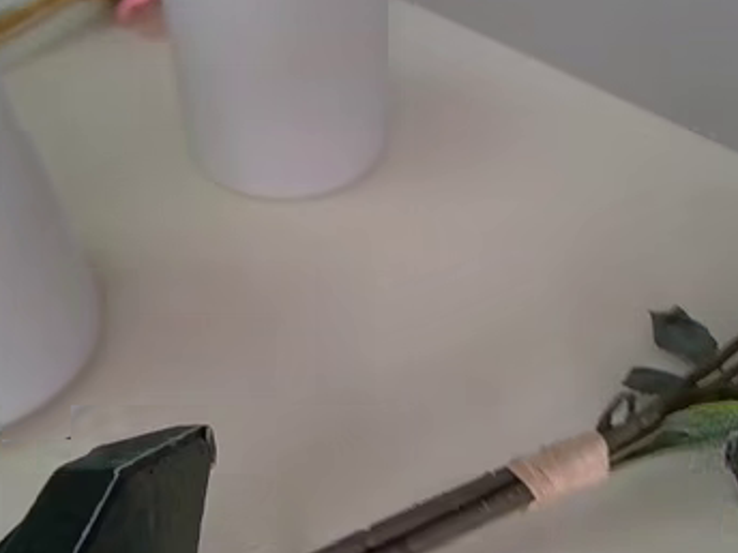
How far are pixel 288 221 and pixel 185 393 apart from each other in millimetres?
88

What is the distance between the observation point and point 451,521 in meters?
0.205

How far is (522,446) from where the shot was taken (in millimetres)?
243

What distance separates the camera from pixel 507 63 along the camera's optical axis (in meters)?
0.416

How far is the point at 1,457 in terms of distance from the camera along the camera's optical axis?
0.236 meters

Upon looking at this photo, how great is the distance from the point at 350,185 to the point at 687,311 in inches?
5.33

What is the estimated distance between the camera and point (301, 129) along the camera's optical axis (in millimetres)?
306

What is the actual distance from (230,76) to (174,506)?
0.218m

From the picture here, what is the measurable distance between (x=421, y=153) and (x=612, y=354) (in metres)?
0.126

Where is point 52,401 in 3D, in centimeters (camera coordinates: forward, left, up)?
(25.2, 9.4, -3.7)

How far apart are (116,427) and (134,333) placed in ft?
0.127

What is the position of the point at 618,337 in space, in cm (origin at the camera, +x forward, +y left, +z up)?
(27.9, -8.3, -2.0)

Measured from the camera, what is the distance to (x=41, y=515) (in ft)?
0.230

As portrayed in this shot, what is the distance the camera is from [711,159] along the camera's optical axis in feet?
1.180

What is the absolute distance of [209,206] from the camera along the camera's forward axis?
324 millimetres

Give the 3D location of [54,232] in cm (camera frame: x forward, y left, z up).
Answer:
(24.2, 8.8, 1.2)

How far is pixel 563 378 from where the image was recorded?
26.4 cm
